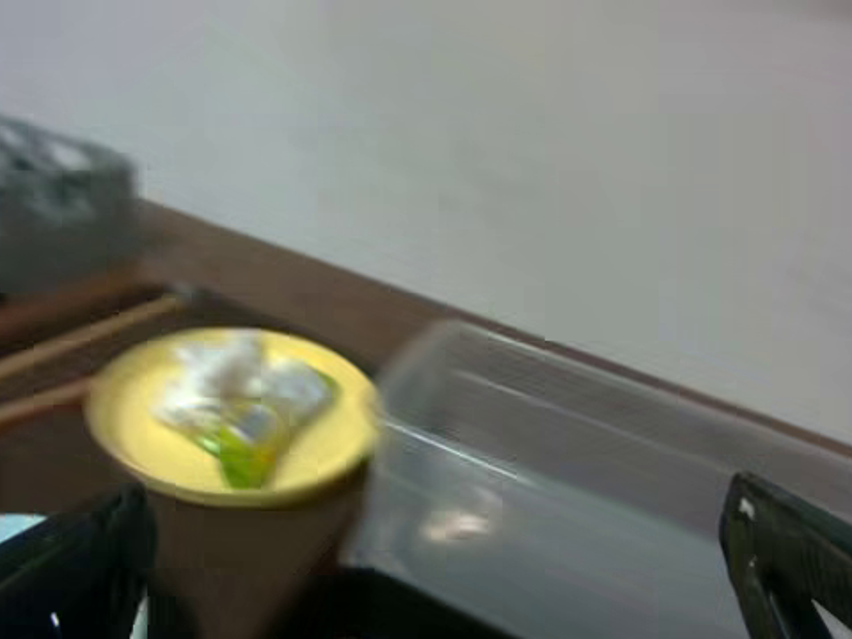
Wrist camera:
the yellow plate seen at <157, 453> horizontal side vs hand: left
the chopstick seen at <7, 414> lateral displacement from the gripper axis: left: 0.262 meters
the yellow plate seen at <157, 453> depth from viewpoint: 0.350 meters
the chopstick seen at <7, 414> depth along approach from the fingertips: 0.225 meters
